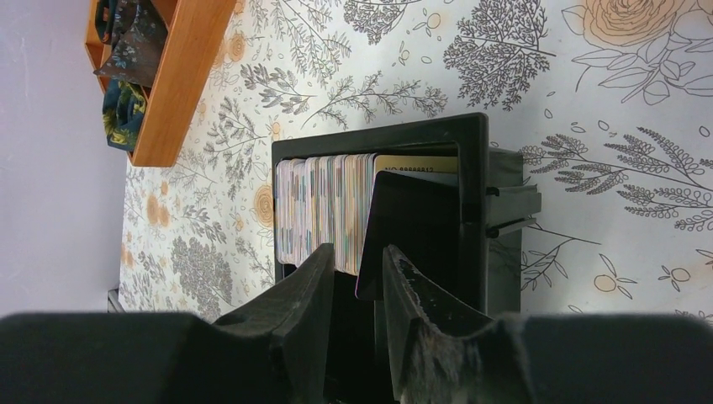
Need the closer of the point at (105, 157) and the point at (674, 143) to the camera.
Answer:
the point at (674, 143)
Estimate depth: the point at (41, 286).
Answer:
601 millimeters
does the point at (154, 139) sit closer to the lens than the point at (98, 215) does
Answer yes or no.
Answer:
yes
Under 91 millimeters from the camera, the point at (681, 305)? Answer yes or no.
Answer:
no
What's the camera's distance to the point at (468, 312)?
Answer:
77 millimeters
